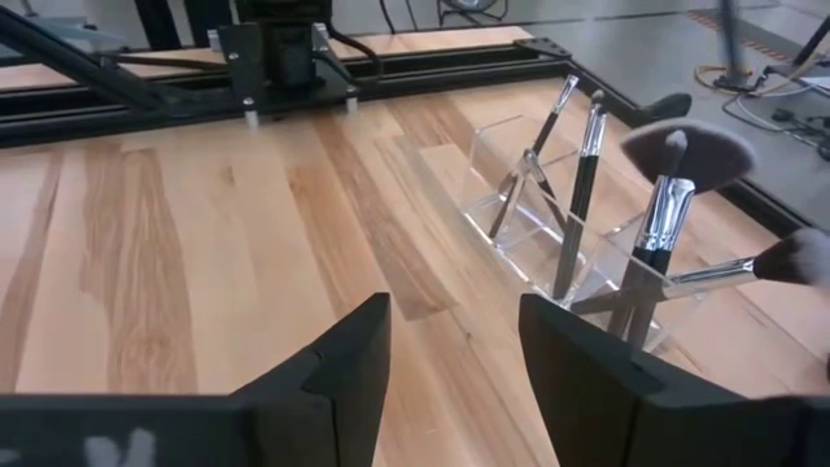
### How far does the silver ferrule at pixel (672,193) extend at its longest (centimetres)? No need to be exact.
4 cm

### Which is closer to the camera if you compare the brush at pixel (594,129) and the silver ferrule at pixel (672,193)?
the silver ferrule

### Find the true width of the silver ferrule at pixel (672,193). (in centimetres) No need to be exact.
2 cm

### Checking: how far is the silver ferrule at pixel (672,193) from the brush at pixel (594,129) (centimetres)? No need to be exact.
7 cm

